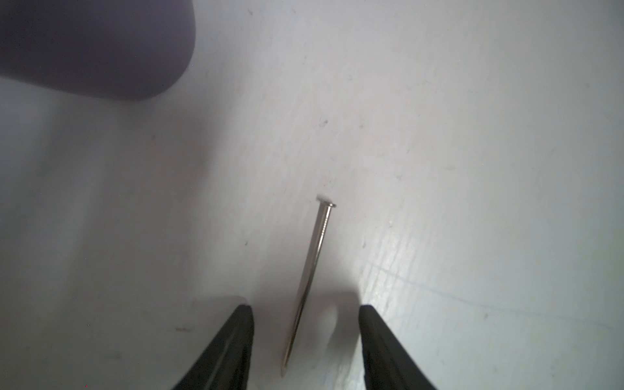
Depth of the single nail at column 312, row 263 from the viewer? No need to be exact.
Approximately 10 cm.

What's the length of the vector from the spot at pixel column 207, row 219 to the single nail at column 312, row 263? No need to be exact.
approx 5 cm

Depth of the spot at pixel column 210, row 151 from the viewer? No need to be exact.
It's about 10 cm away.

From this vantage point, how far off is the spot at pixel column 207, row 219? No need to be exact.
10 cm.

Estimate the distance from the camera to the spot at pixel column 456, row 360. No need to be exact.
10 cm from the camera.

